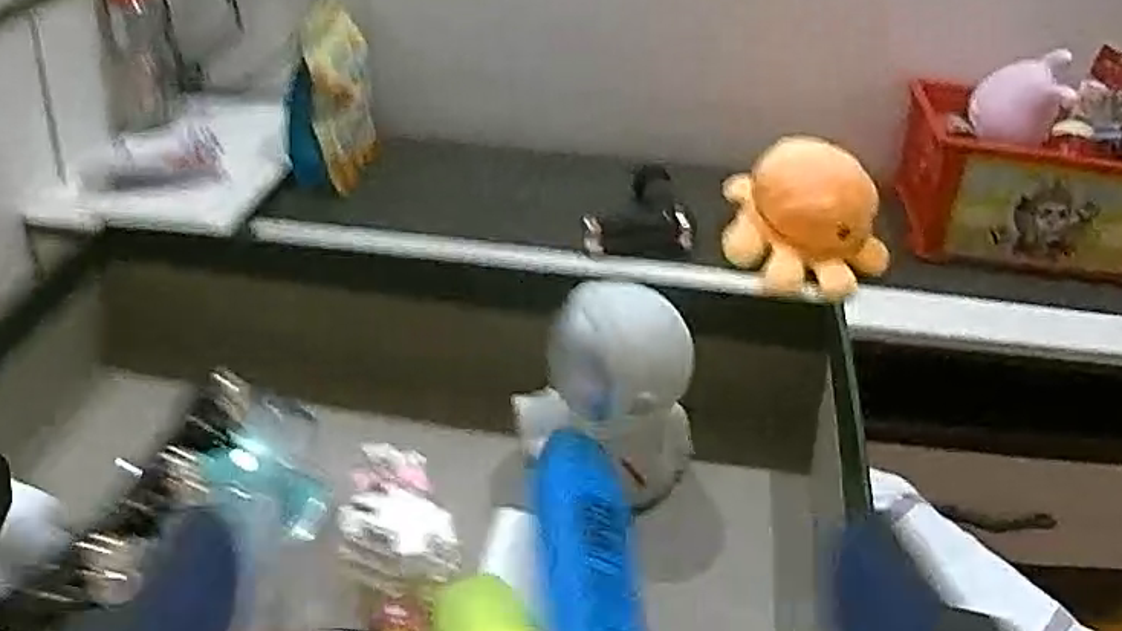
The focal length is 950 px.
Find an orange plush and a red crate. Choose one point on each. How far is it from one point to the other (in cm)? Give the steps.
Orange plush: pixel (807, 207), depth ≈ 96.6 cm
Red crate: pixel (1046, 207), depth ≈ 98.9 cm
Offset across the image ≈ 31.3 cm
Depth offset = 98.9 - 96.6 = 2.3 cm
Distance = √(offset across the image² + depth offset²) = √(31.3² + 2.3²) = 31.4 cm
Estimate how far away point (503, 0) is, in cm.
121.2
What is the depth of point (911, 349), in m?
0.928
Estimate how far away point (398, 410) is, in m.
0.329
